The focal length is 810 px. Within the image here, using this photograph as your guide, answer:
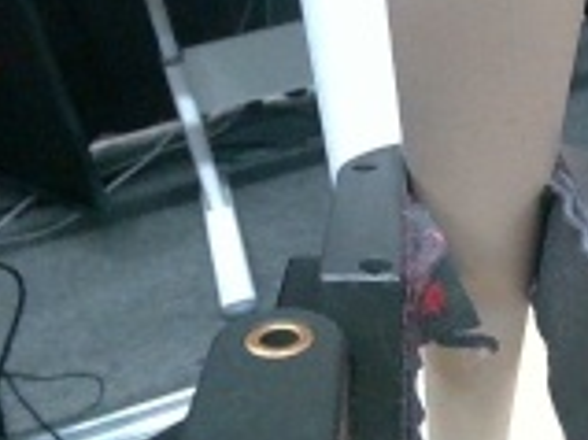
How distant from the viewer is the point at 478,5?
0.251ft

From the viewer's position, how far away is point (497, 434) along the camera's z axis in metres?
0.139

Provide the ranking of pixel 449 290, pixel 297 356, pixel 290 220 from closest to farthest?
pixel 297 356
pixel 449 290
pixel 290 220

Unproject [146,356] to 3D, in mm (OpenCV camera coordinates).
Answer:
(-251, 238, 1463)

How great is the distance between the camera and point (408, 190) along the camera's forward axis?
0.096 meters

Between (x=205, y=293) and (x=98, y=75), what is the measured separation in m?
0.728

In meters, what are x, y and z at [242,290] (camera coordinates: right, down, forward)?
(-0.088, 0.128, 1.506)

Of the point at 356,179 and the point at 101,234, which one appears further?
the point at 101,234

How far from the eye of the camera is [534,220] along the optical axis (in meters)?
0.095

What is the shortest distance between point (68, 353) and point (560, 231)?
59.24 inches

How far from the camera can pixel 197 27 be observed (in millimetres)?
1736

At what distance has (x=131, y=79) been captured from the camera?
2034 millimetres

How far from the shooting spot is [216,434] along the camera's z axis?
0.206 ft

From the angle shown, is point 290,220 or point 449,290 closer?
point 449,290

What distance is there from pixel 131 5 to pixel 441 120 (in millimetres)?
1956

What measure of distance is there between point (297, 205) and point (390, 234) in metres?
1.687

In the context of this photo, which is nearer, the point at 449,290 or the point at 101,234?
the point at 449,290

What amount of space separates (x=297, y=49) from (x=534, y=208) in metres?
1.598

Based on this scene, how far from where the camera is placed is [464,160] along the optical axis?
89 millimetres

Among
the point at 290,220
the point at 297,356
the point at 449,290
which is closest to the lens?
the point at 297,356

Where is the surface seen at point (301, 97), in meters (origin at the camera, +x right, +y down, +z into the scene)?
(0.027, -0.328, 2.166)

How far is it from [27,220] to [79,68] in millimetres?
379

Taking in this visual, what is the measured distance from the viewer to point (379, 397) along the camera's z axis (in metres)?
0.080
